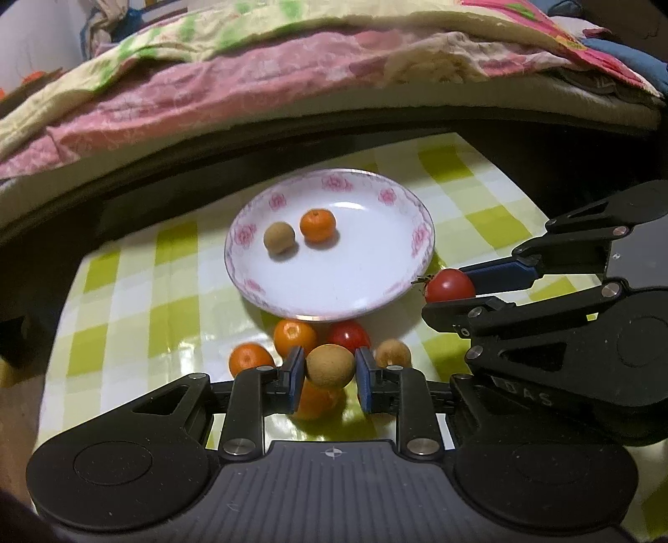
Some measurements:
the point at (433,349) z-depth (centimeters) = 22.4
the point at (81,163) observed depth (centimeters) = 26.8
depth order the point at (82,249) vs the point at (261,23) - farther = point at (82,249)
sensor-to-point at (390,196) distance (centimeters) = 30.1
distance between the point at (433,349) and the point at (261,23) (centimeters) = 42.0
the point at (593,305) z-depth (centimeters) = 7.8
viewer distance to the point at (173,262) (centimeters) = 30.6
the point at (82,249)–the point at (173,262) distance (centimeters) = 19.0
